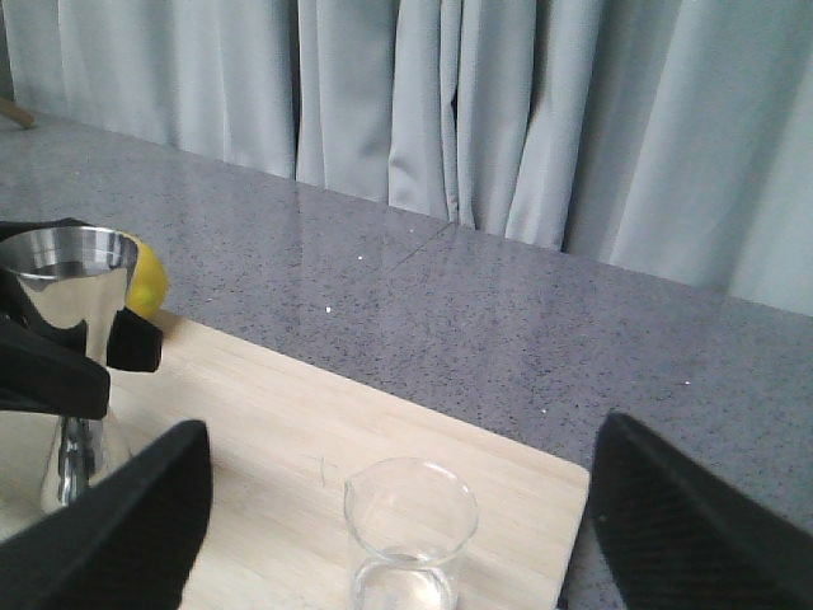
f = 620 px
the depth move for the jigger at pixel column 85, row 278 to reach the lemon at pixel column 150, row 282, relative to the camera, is farther
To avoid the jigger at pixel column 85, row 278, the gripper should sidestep right.
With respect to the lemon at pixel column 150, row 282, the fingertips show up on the right side of the frame.
